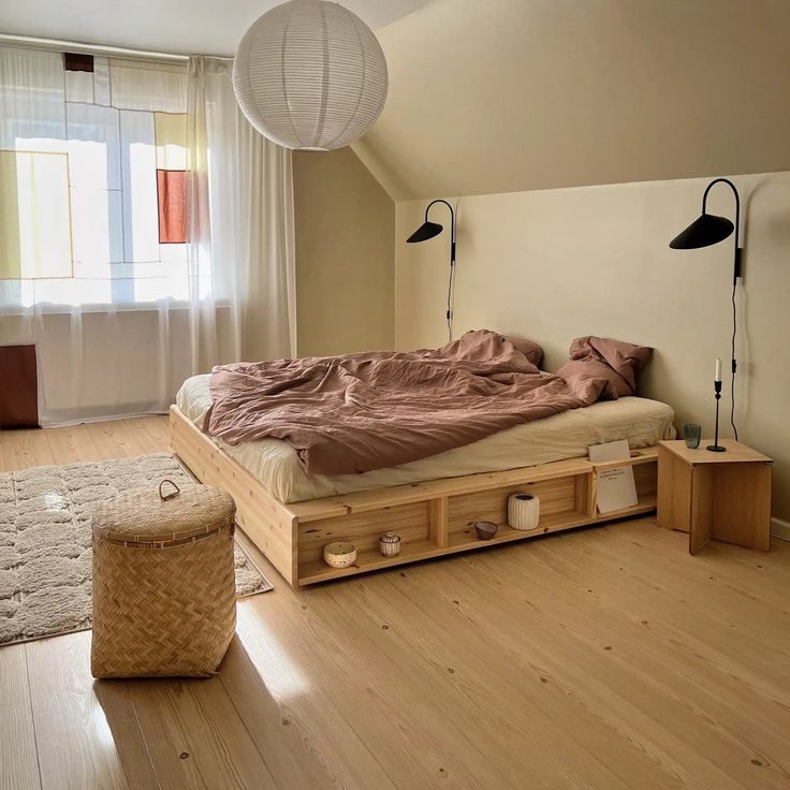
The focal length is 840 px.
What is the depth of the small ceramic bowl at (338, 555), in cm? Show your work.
Edges: (322, 554), (357, 554)
True size ≈ 12.3 cm
Size in the image = 357 - 322 = 35 px
Distance = focal length * true size / size in the image = 840 * 12.3 / 35 = 295.2 cm
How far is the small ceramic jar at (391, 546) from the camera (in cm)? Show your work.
Edges: (390, 532), (390, 557)
True size ≈ 9.4 cm
Size in the image = 557 - 532 = 25 px
Distance = focal length * true size / size in the image = 840 * 9.4 / 25 = 315.8 cm
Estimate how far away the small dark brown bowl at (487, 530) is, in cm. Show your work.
Edges: (474, 529), (498, 529)
True size ≈ 9.3 cm
Size in the image = 498 - 474 = 24 px
Distance = focal length * true size / size in the image = 840 * 9.3 / 24 = 325.5 cm
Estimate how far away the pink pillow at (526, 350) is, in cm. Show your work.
Edges: (506, 335), (541, 369)
True size ≈ 27.6 cm
Size in the image = sqrt((541 - 506)^2 + (369 - 335)^2) = 49 px
Distance = focal length * true size / size in the image = 840 * 27.6 / 49 = 473.1 cm
